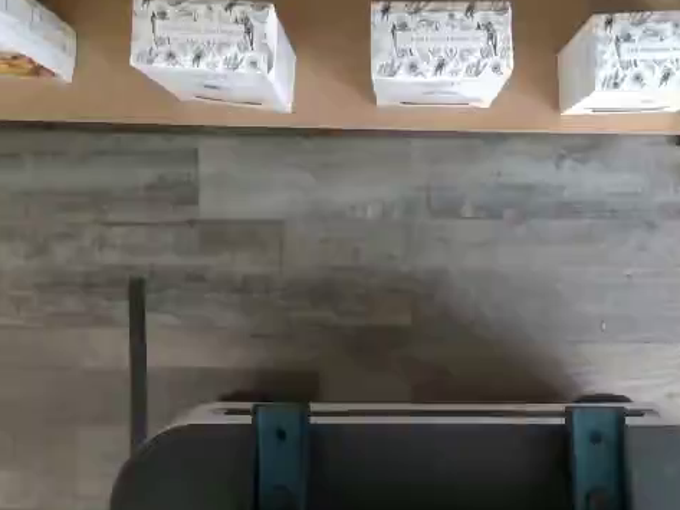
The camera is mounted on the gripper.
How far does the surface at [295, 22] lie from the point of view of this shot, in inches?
Somewhere near 36.0in.

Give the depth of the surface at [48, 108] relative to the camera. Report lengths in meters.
It's about 0.939m away.

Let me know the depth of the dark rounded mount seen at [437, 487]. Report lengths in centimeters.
I'd estimate 68.9cm.

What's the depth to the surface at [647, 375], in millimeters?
979mm from the camera.

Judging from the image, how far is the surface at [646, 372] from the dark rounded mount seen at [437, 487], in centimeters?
About 40.0cm apart.

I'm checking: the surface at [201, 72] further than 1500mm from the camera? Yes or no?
No

